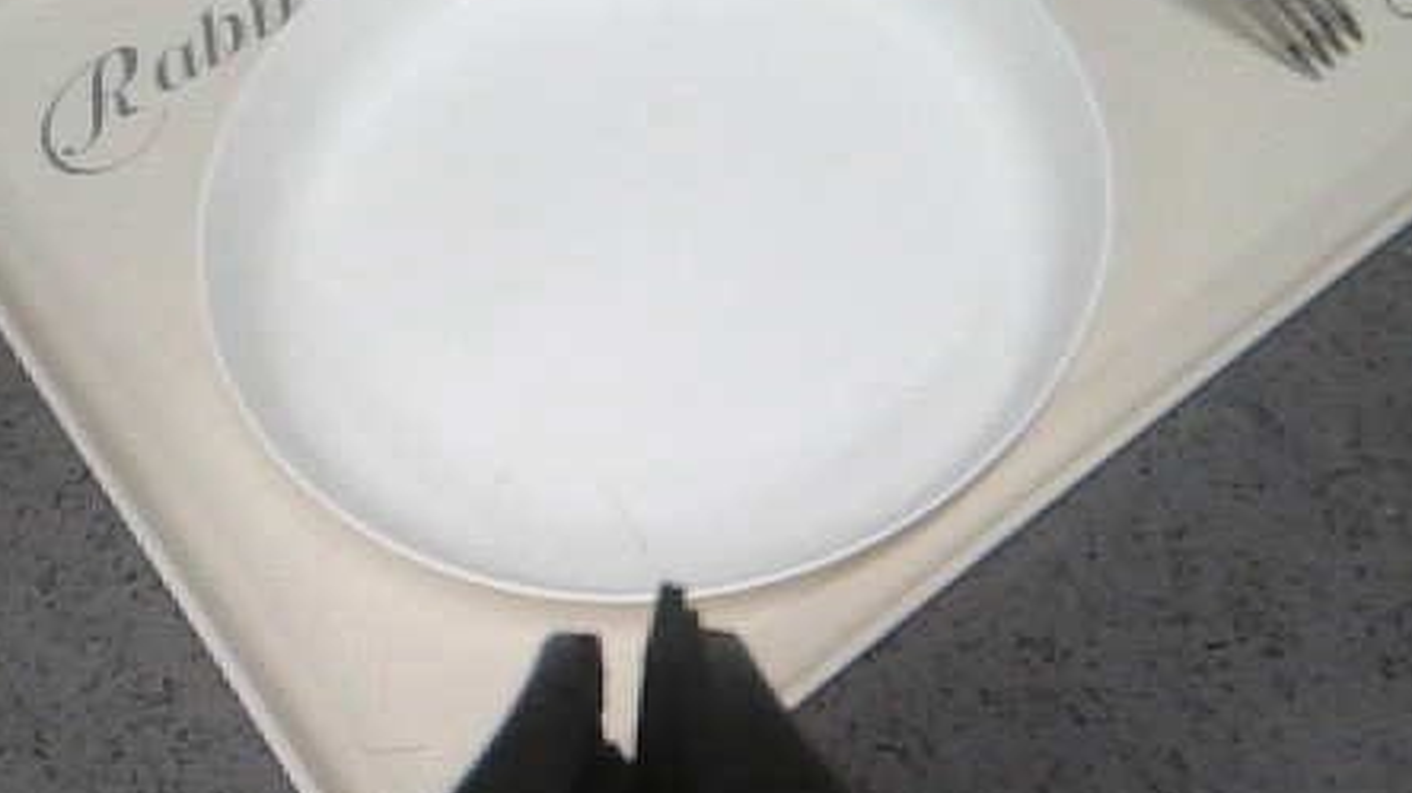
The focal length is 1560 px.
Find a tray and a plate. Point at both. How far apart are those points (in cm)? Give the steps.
Tray: pixel (46, 173), depth ≈ 35.7 cm
Plate: pixel (655, 221), depth ≈ 33.2 cm
Gap across the image ≈ 13.9 cm
Depth gap = 35.7 − 33.2 = 2.5 cm
Straight-line distance = √(gap across the image² + depth gap²) = √(13.9² + 2.5²) = 14.1 cm
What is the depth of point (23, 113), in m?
0.366
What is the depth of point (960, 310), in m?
0.313
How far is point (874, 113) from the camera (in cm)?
34.0
